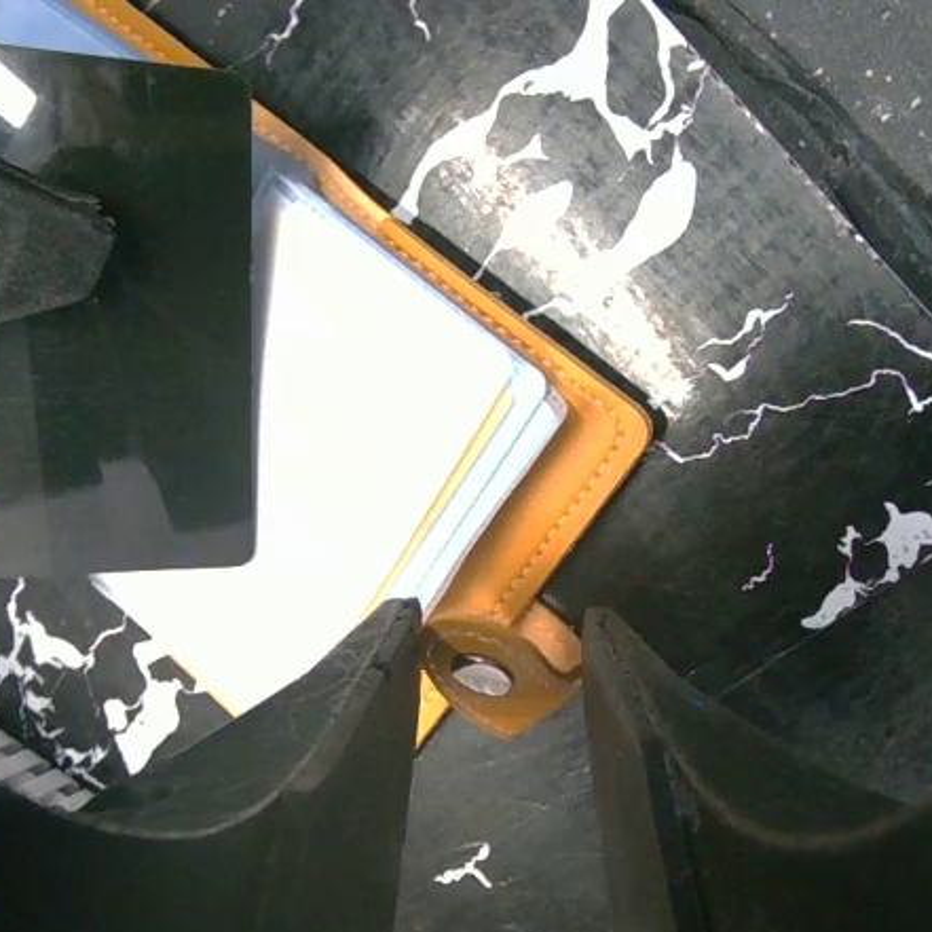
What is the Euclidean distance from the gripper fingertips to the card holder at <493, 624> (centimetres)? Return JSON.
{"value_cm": 0.6}

